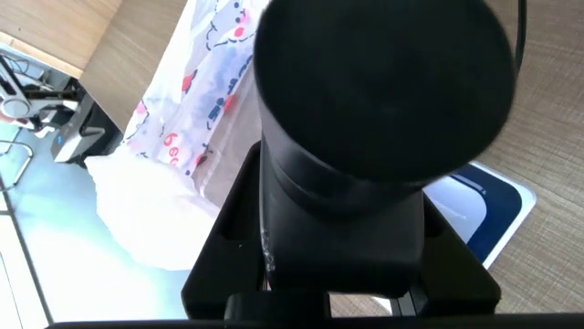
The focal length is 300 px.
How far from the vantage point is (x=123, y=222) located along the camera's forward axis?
11.02 inches

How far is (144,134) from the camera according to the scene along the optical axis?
330 millimetres

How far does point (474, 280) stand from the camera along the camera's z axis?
2.94 inches

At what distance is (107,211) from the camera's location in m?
0.280

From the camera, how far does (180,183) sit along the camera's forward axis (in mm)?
288

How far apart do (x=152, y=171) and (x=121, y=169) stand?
1.15 inches

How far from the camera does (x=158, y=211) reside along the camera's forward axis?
0.282m

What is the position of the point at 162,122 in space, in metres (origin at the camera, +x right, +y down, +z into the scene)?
(-0.147, -0.046, 0.335)

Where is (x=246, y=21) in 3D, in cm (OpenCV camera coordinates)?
(-5.3, -16.4, 34.2)

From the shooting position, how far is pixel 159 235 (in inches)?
11.02

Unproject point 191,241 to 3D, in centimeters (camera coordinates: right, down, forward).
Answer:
(-9.7, 7.5, 28.4)

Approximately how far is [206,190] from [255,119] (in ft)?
0.340

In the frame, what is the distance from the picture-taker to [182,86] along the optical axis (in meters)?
0.334

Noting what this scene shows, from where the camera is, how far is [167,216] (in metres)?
0.281
